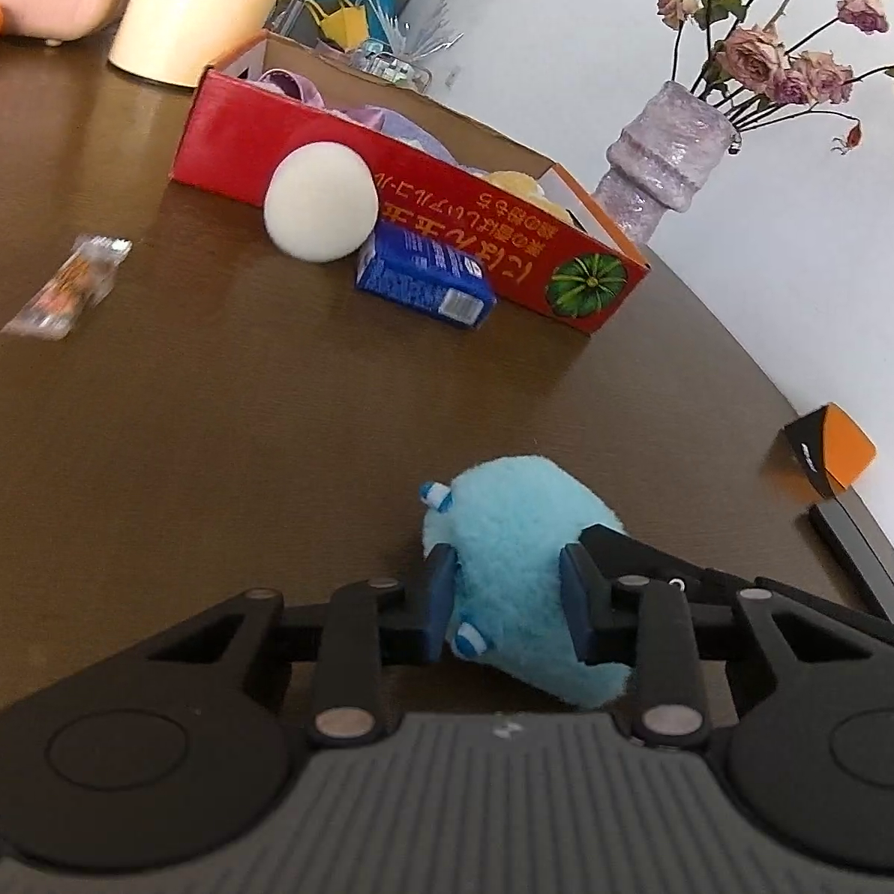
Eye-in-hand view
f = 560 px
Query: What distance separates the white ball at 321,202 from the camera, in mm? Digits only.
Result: 257
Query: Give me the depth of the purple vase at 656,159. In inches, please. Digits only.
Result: 25.8
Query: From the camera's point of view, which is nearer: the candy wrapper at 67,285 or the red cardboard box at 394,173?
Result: candy wrapper
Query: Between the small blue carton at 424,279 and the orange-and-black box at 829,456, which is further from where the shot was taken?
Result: orange-and-black box
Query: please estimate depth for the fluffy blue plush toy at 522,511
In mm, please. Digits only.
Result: 150
